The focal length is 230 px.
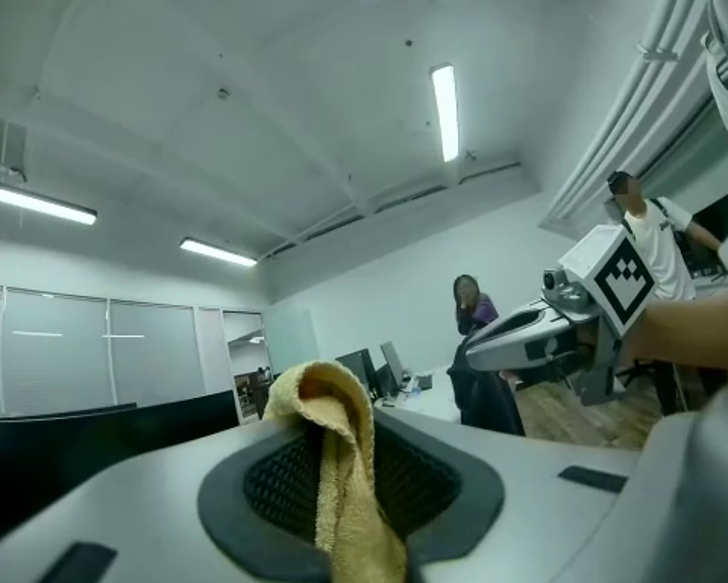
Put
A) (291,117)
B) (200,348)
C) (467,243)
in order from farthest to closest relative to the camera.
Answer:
(467,243)
(200,348)
(291,117)

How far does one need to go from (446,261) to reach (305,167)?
2.443 metres

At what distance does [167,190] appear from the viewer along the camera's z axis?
2.183 m

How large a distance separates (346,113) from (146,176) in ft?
7.987

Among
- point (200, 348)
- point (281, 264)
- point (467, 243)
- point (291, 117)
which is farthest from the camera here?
point (281, 264)

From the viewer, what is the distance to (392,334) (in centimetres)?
353.5

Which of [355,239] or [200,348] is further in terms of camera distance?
[355,239]

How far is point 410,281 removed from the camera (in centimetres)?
359.4

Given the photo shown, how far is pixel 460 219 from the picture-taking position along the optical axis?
137.46 inches

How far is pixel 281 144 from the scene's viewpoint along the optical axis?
2299 mm

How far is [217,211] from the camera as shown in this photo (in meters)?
2.934

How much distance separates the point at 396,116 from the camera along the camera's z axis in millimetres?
2262

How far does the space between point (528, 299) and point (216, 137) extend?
443.3 centimetres

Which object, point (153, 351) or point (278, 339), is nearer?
point (153, 351)

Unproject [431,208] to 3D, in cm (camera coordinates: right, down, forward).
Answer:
(112.9, -136.6, 366.9)

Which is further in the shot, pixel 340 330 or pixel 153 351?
pixel 340 330

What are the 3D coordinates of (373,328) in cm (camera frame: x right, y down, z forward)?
(16.3, 59.4, 364.4)

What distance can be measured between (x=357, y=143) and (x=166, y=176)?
7.402 ft

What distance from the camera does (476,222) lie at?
11.155 feet

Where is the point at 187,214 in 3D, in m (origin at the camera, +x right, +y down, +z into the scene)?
(-2.564, -1.162, 2.715)

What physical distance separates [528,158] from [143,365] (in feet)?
19.593

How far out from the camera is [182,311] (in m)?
2.604

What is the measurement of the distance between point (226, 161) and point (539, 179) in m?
4.373
